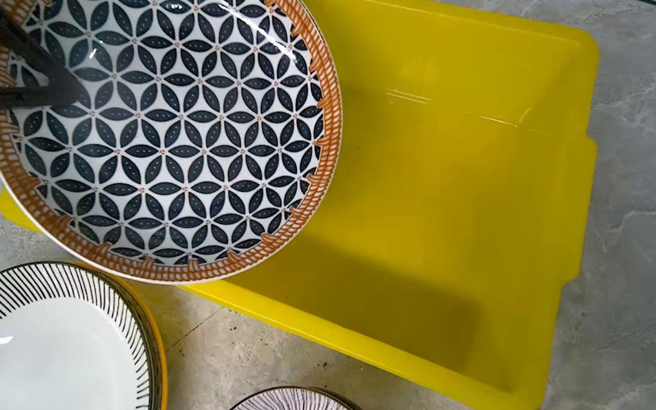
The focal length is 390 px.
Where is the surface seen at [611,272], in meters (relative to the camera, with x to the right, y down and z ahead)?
(0.222, 0.051, 0.319)

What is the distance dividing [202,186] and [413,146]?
0.20m

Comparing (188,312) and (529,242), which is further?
(188,312)

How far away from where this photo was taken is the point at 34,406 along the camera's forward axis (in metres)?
0.29

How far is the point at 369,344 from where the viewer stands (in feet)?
0.71

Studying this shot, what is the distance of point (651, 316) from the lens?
30.5 cm

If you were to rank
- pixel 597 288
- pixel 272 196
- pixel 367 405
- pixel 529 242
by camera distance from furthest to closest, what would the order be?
pixel 597 288
pixel 367 405
pixel 272 196
pixel 529 242

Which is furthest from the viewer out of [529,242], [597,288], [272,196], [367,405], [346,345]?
[597,288]

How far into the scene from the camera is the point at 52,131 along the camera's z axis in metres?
0.22

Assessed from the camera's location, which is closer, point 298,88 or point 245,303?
point 245,303

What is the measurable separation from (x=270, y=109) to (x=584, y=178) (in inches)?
7.95

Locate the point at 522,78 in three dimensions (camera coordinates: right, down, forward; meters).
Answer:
(0.149, -0.091, 0.316)

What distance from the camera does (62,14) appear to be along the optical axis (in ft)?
0.73

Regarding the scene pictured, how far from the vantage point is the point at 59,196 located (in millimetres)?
214

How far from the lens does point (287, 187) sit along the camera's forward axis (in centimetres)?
26.6

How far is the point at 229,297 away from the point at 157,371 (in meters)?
0.10

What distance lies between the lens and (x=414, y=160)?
1.171 feet

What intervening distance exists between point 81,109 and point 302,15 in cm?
15.0

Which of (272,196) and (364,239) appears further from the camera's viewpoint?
(364,239)

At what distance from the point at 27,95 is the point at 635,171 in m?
0.45

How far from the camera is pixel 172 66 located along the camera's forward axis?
256 mm

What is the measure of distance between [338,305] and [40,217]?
211 millimetres

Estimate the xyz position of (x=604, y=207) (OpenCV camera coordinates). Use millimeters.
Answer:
(228, 3, 338)
